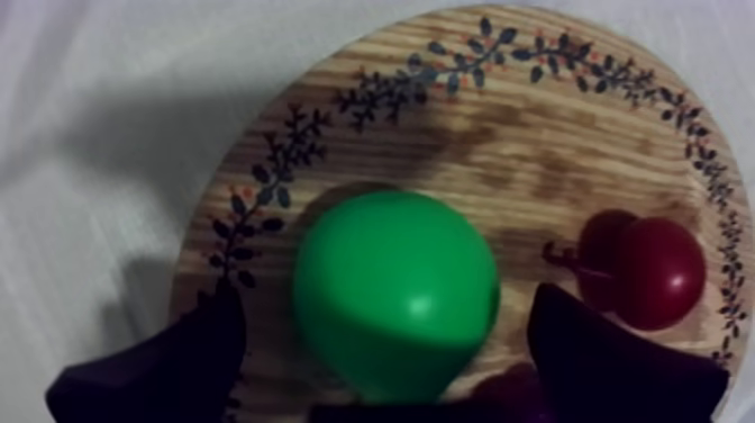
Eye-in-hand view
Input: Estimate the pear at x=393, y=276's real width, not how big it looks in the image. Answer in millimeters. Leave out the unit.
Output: 64
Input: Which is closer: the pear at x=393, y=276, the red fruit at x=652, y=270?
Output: pear
